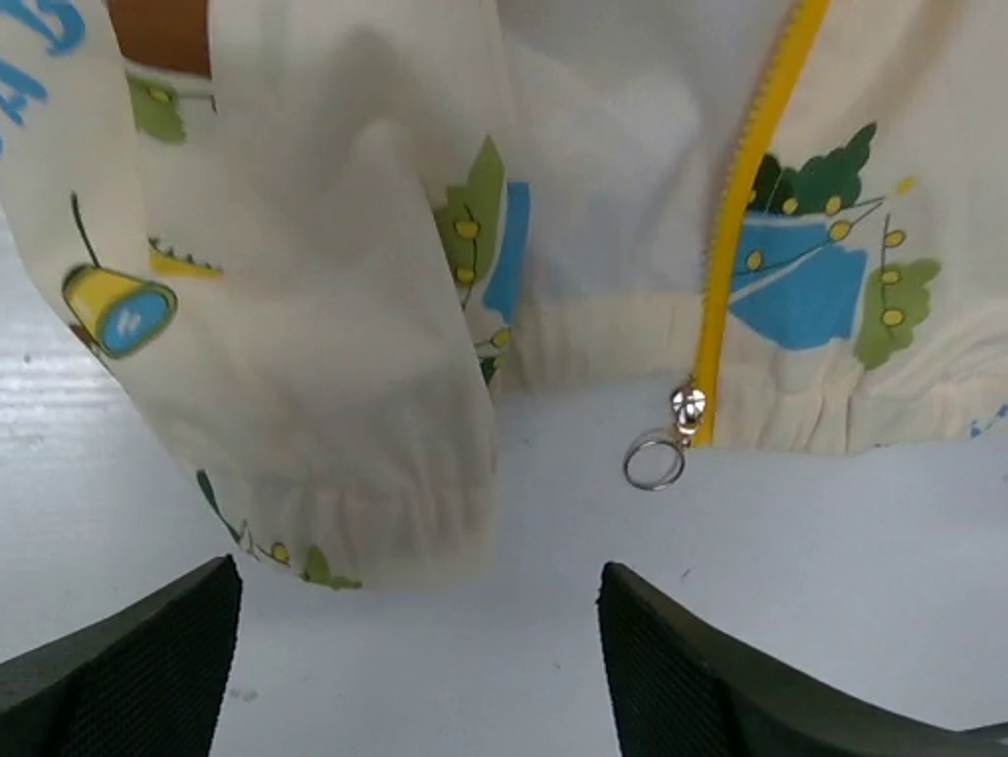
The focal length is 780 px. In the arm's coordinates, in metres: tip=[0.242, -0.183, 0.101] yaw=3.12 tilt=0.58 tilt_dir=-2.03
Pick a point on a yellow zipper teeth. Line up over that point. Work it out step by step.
Yellow zipper teeth: at (769, 117)
Where the gripper would land: (379, 497)
Offset right in the image ≈ 0.110 m
Offset up in the image ≈ 0.087 m
Image right, in the arm's axes = (cos(yaw), sin(yaw)) = (cos(3.12), sin(3.12)) = (-1.000, 0.022)
Image up, in the arm's axes = (-sin(yaw), cos(yaw)) = (-0.022, -1.000)
Move = offset right × image right + offset up × image up = 0.110 × (-1.000, 0.022) + 0.087 × (-0.022, -1.000) = (-0.112, -0.085) m
New position = tip + move = (0.242, -0.183) + (-0.112, -0.085) = (0.130, -0.268) m
Distance to move = √((-0.112)² + (-0.085)²) = 0.141 m
Already lined up (within 0.02 m)? 0.141 ≥ 0.02, so no
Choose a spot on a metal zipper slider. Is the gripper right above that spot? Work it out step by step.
Metal zipper slider: at (690, 401)
Where the gripper would land: (379, 497)
Offset right in the image ≈ 0.112 m
Offset up in the image ≈ 0.003 m
Image right, in the arm's axes = (cos(yaw), sin(yaw)) = (cos(3.12), sin(3.12)) = (-1.000, 0.022)
Image up, in the arm's axes = (-sin(yaw), cos(yaw)) = (-0.022, -1.000)
Move = offset right × image right + offset up × image up = 0.112 × (-1.000, 0.022) + 0.003 × (-0.022, -1.000) = (-0.112, -0.001) m
New position = tip + move = (0.242, -0.183) + (-0.112, -0.001) = (0.130, -0.184) m
Distance to move = √((-0.112)² + (-0.001)²) = 0.112 m
Lined up (within 0.02 m)? 0.112 ≥ 0.02, so no
